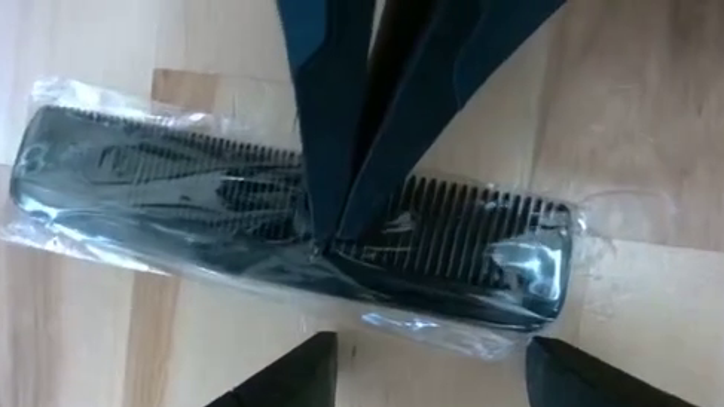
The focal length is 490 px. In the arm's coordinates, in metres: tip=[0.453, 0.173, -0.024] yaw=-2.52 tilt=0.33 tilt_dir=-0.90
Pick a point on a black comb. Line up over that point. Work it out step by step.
Black comb: pixel (283, 208)
Spot straight below the gripper: (434, 351)
Error right in the picture ≈ -0.034 m
Error up in the picture ≈ 0.032 m
Picture right, in the arm's axes = (cos(yaw), sin(yaw)) = (cos(-2.52), sin(-2.52)) = (-0.813, -0.582)
Picture up, in the arm's axes = (-sin(yaw), cos(yaw)) = (0.582, -0.813)
Move = error right × picture right + error up × picture up = -0.034 × (-0.813, -0.582) + 0.032 × (0.582, -0.813) = (0.046, -0.006) m
Goal = tip + move = (0.453, 0.173) + (0.046, -0.006) = (0.499, 0.167) m
Distance to move = √(0.046² + (-0.006)²) = 0.046 m
Lined up to begin with (within 0.02 m)? 0.046 ≥ 0.02, so no
